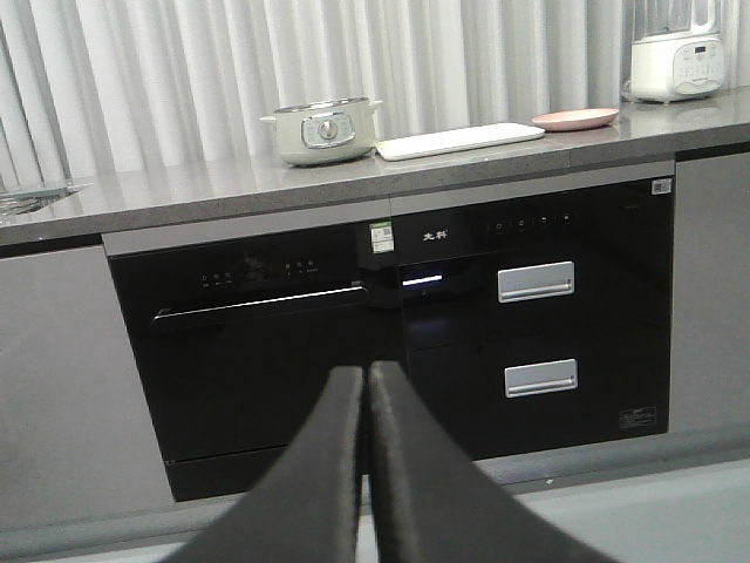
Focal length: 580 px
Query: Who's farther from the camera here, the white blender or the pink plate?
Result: white blender
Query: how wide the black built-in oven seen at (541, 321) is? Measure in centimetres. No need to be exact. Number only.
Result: 58
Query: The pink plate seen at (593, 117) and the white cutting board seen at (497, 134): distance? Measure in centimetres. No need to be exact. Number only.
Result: 21
